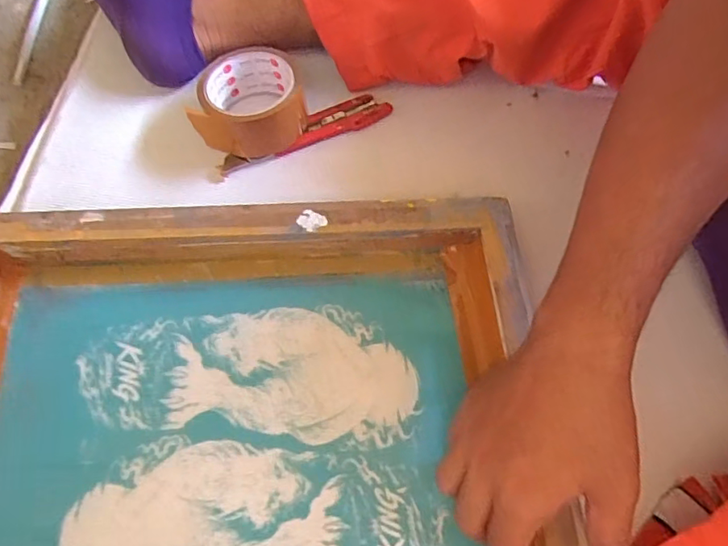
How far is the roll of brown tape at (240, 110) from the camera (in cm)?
50.5
